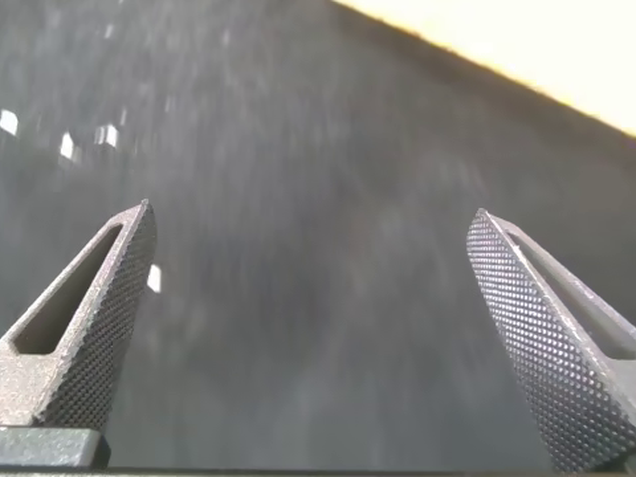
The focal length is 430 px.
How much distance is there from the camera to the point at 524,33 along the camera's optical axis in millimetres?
334

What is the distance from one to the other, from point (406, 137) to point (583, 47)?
14.1 cm

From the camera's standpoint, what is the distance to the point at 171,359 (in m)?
0.316

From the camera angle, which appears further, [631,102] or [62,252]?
[62,252]

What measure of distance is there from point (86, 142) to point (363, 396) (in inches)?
12.17

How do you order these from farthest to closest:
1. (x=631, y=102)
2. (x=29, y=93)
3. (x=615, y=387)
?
(x=29, y=93)
(x=631, y=102)
(x=615, y=387)

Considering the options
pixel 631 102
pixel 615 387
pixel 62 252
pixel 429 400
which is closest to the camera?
pixel 615 387

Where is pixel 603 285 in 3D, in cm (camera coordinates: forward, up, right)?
(29.8, -3.1, 18.7)

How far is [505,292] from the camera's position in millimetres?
119

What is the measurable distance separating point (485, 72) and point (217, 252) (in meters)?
0.245

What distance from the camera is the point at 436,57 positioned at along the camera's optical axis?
342 mm

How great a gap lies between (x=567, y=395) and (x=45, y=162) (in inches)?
16.12

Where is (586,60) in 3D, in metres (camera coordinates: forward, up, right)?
(0.327, 0.128, 0.192)

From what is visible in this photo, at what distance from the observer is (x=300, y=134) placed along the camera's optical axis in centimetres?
34.3

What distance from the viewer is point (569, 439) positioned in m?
0.090

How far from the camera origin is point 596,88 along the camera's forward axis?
1.058ft

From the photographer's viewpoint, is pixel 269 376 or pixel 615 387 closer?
pixel 615 387

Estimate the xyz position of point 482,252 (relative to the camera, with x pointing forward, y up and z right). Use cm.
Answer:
(13.2, -0.4, 4.8)

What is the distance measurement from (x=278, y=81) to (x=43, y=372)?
31.9 cm

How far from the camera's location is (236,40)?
36.3cm

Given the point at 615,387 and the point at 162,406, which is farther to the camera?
the point at 162,406

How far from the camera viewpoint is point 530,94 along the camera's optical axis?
0.329 metres

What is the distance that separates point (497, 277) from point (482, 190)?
21.2 centimetres
